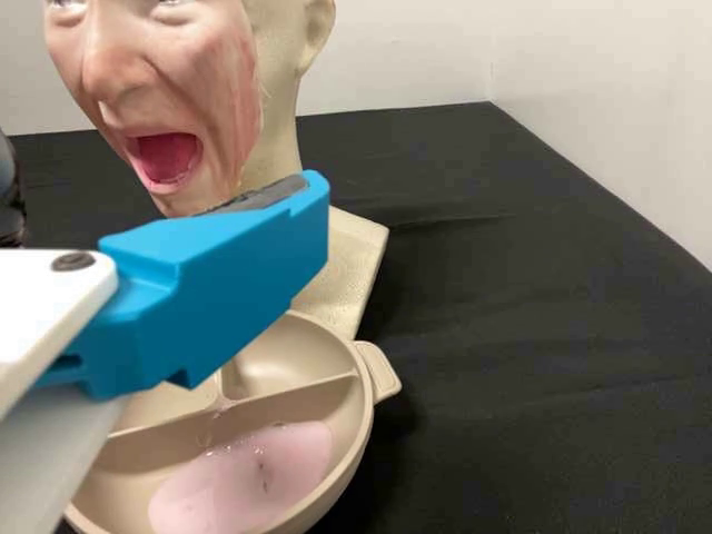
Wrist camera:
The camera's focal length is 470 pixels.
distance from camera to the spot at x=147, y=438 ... 27.6 cm
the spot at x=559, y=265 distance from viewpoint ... 46.6 cm
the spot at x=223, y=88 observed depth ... 26.2 cm
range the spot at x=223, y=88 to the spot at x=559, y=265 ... 35.0 cm
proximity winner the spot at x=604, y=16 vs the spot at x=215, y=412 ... the spot at x=215, y=412
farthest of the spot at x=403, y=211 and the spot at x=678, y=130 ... the spot at x=403, y=211
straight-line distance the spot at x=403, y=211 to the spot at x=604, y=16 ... 34.5 cm
